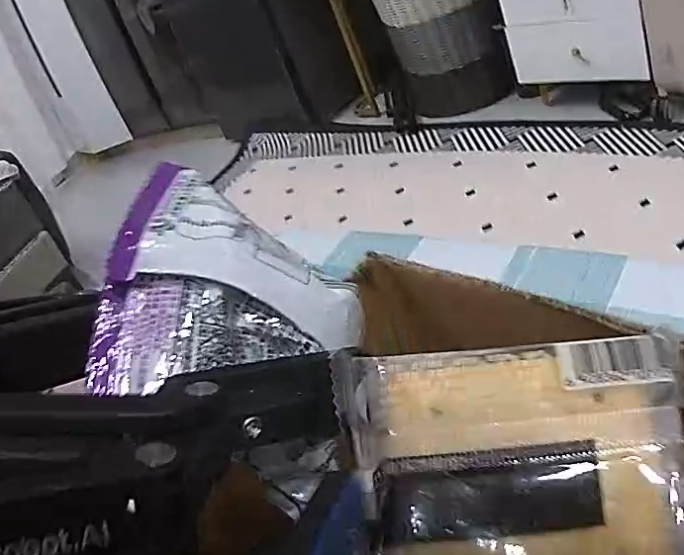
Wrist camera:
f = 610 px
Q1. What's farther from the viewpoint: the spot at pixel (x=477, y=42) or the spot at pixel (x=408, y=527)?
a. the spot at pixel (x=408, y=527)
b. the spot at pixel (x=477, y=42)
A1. b

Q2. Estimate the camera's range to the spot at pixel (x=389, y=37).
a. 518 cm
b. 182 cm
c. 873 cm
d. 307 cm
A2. b

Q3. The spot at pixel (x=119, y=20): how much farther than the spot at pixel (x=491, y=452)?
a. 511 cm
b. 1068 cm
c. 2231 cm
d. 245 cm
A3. d

